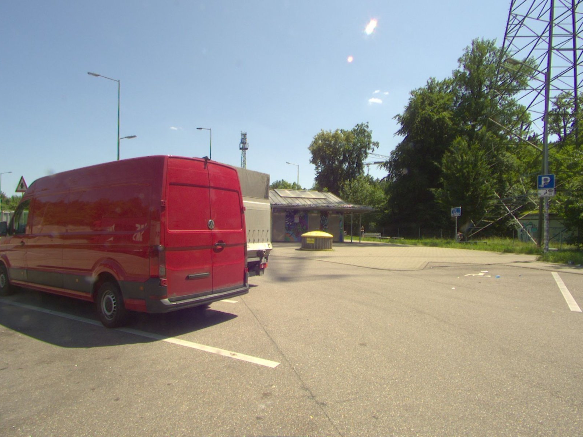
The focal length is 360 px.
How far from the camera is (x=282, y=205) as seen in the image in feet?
89.9

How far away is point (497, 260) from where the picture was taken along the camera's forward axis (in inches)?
660

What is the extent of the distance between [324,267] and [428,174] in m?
42.5

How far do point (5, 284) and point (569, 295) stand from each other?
12.8 metres

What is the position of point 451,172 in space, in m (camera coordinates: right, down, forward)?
(14.91, -4.08, 34.49)

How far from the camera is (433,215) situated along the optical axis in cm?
4992

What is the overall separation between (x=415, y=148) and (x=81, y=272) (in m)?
51.7

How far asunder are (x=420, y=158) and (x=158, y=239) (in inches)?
1964

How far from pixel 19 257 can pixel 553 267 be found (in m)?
17.1

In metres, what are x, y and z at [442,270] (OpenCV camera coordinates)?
(5.41, 1.80, 13.18)

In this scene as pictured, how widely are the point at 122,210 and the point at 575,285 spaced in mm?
11112

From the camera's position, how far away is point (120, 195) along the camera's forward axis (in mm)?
5306

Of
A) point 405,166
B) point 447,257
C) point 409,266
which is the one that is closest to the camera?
point 409,266

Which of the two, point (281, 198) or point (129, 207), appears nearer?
point (129, 207)

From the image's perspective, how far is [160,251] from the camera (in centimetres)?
474

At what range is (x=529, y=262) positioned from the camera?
16.0m

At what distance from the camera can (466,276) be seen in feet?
37.9

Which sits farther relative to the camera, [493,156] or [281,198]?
[493,156]

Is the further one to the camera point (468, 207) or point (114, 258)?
point (468, 207)

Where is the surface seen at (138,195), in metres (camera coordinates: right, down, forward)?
(-2.22, -0.32, 5.08)

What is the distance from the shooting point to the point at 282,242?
2768cm

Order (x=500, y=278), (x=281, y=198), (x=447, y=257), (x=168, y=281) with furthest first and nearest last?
(x=281, y=198)
(x=447, y=257)
(x=500, y=278)
(x=168, y=281)

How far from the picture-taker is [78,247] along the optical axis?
228 inches
